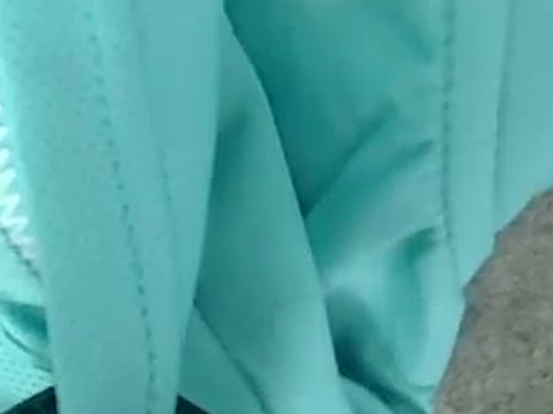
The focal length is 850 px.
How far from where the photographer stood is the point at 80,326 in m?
0.101

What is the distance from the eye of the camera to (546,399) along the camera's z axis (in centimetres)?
18.7

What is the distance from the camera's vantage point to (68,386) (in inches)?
4.02

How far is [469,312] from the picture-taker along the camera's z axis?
6.94 inches
